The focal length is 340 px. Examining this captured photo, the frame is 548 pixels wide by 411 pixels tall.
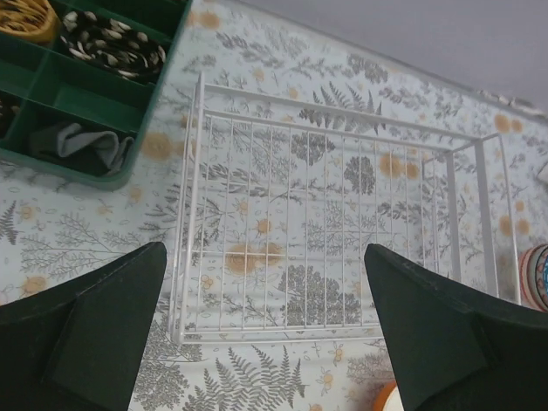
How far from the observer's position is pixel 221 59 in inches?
19.32

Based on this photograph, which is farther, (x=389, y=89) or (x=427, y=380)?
(x=389, y=89)

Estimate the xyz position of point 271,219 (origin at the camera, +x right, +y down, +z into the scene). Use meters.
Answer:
(-0.003, 0.019, 0.470)

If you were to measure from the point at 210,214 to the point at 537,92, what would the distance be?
684mm

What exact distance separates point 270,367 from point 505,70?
0.65 m

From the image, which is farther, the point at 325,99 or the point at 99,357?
the point at 325,99

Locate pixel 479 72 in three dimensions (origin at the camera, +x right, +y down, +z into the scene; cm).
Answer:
(38.1, -24.5, 63.6)

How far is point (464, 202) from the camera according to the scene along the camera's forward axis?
0.59 meters

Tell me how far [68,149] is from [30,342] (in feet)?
1.08

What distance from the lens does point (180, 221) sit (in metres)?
0.42

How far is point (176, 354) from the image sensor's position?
399 mm

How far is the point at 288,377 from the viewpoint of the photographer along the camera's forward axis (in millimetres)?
437

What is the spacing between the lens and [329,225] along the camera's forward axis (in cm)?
49.8

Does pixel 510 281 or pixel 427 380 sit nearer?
pixel 427 380

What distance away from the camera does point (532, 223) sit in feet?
2.10

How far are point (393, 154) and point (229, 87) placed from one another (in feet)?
0.93

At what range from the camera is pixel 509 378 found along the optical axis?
62 mm

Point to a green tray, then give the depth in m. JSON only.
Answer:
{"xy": [48, 85], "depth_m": 0.369}
